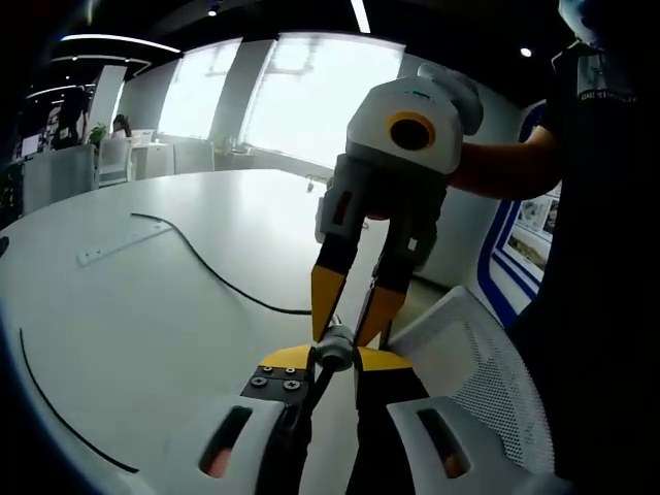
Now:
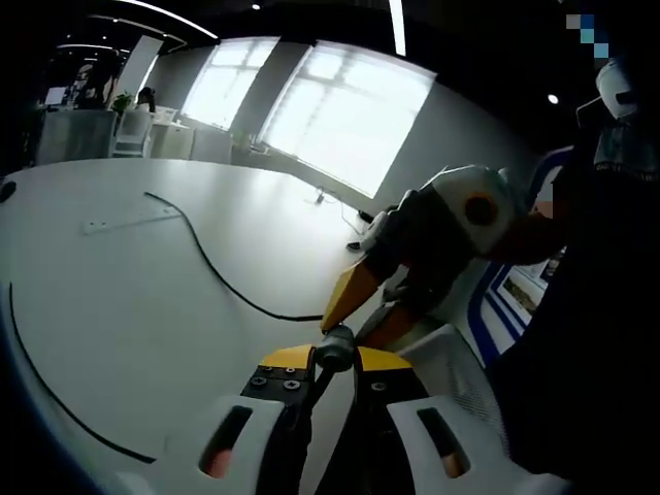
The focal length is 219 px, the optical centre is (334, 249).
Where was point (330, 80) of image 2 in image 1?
[300, 70]
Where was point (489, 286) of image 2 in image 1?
[494, 246]
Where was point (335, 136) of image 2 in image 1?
[315, 123]
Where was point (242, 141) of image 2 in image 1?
[224, 147]
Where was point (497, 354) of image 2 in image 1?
[514, 314]
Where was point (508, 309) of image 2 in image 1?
[518, 267]
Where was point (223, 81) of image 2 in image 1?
[193, 93]
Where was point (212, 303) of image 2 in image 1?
[216, 307]
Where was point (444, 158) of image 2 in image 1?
hidden
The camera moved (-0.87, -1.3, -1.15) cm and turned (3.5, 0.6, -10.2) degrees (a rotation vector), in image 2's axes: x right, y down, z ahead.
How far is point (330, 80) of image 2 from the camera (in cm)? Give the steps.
Same point in image 1: (300, 70)
Lens distortion: too large to triangulate
Depth by eye: about 222.5 cm
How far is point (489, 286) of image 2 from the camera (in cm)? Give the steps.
Same point in image 1: (494, 246)
Lens distortion: too large to triangulate
Depth by eye: about 172.3 cm
